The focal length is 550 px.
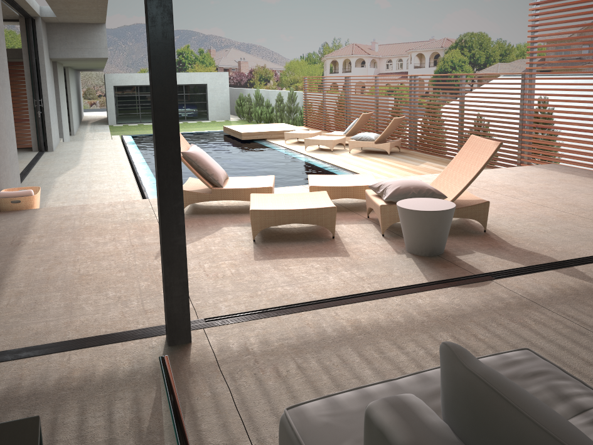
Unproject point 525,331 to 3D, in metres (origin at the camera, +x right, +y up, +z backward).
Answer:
(1.27, -0.60, -3.13)

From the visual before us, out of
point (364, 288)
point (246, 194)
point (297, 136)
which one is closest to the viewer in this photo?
point (364, 288)

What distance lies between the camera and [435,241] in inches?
174

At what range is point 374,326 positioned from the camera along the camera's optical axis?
323 centimetres

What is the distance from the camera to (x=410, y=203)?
4.57m

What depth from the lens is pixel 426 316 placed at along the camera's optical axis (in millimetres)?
3354

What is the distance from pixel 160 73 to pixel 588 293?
298 cm

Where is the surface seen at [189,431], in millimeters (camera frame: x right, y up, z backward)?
(-437, -848, -2347)

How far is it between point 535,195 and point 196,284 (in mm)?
4433

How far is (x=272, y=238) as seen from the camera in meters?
5.04

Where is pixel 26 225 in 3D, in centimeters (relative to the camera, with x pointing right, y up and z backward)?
(-274, -3, -568)

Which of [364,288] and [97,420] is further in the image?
[364,288]

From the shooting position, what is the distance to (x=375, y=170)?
10.2 metres

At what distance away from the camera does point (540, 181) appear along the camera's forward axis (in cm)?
735

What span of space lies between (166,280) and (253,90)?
28.8m

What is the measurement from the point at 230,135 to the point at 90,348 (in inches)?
560

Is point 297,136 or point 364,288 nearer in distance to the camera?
point 364,288

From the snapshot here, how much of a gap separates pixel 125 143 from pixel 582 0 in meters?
11.8

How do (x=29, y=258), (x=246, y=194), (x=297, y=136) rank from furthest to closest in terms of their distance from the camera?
(x=297, y=136)
(x=246, y=194)
(x=29, y=258)

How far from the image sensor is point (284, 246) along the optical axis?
4799 mm

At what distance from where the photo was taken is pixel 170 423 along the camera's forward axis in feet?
2.54

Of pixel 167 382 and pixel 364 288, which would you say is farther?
pixel 364 288

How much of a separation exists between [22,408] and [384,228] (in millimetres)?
3279
